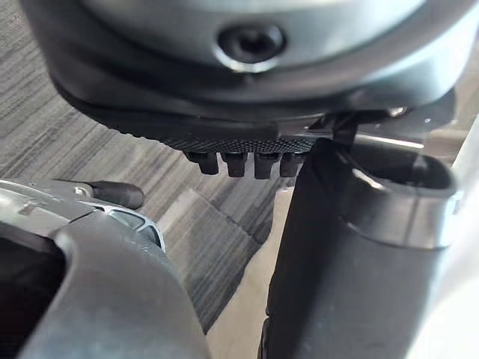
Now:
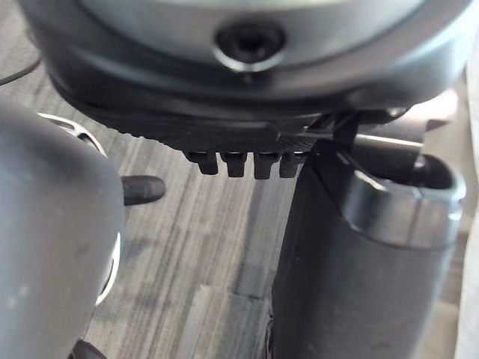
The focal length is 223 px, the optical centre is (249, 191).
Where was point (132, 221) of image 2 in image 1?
hidden
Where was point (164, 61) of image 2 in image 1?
on the gripper
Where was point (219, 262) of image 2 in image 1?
[204, 177]
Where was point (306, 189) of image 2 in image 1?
on the gripper
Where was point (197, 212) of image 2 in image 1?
hidden
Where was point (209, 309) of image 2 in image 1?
[178, 215]
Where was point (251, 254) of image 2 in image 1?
[235, 184]
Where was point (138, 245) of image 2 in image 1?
hidden
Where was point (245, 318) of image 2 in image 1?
[207, 240]
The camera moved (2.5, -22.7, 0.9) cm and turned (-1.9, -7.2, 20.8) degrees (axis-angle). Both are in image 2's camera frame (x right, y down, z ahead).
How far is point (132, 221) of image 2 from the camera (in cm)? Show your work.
Same point in image 1: hidden, so can't triangulate
Estimated depth ≈ 55.5 cm
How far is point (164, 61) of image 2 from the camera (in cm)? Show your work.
Same point in image 1: it moves with the camera, so can't triangulate
Estimated depth ≈ 4.3 cm
